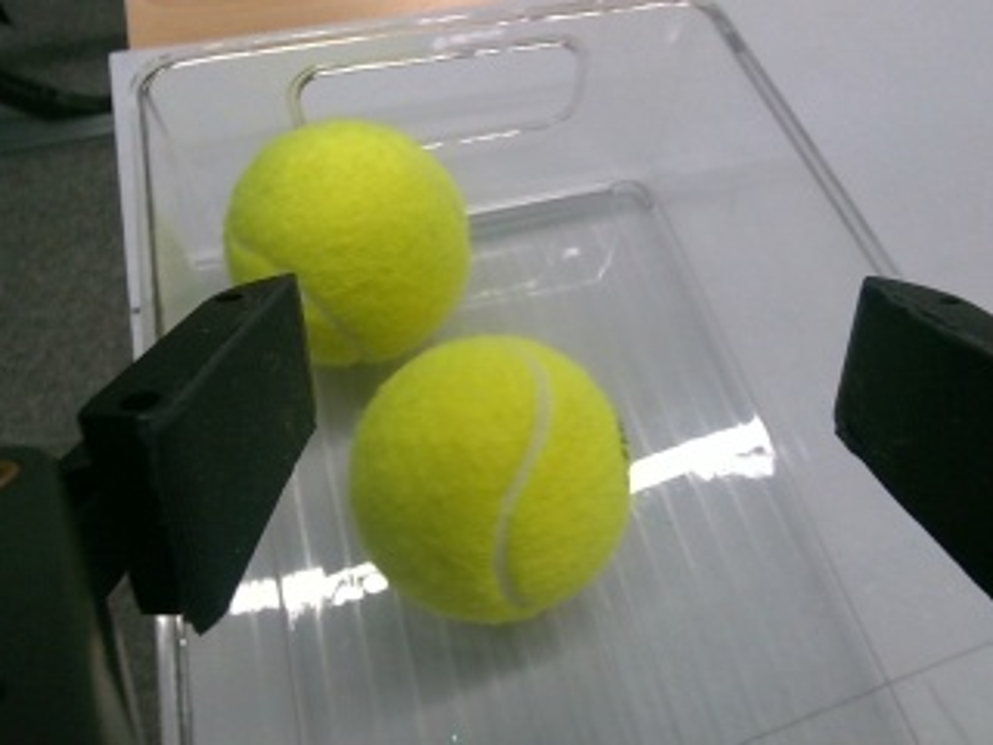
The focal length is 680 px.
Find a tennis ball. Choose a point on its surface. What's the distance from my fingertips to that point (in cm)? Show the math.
Where the fingertips would meet: pixel (563, 343), depth ≈ 10.8 cm
Tennis ball: pixel (491, 479), depth ≈ 13.3 cm
Forward = object depth − fingertip depth = 13.3 − 10.8 = 2.5 cm
Right of the fingertips ≈ -1.3 cm
Down from the fingertips ≈ 2.6 cm
Distance = √(forward² + right² + down²) = √(2.5² + (-1.3)² + 2.6²) = 3.8 cm
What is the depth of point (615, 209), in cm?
24.8
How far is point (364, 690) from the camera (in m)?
0.170
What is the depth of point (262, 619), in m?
0.175
